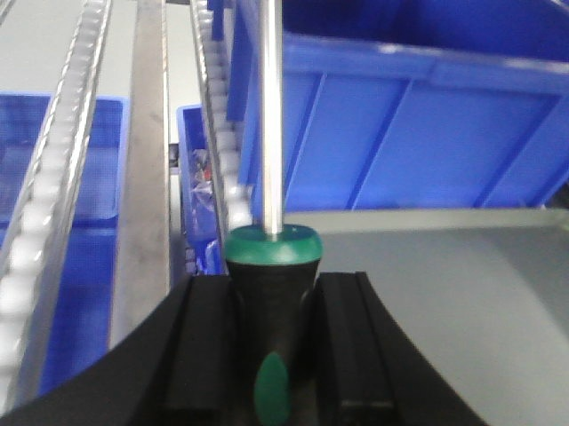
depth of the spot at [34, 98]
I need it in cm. Around 114 cm
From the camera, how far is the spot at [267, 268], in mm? Around 99 mm
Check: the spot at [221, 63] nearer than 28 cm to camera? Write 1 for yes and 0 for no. 0
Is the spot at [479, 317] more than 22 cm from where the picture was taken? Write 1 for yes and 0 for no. 1
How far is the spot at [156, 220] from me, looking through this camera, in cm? Around 34 cm
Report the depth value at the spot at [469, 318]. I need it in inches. Around 14 in
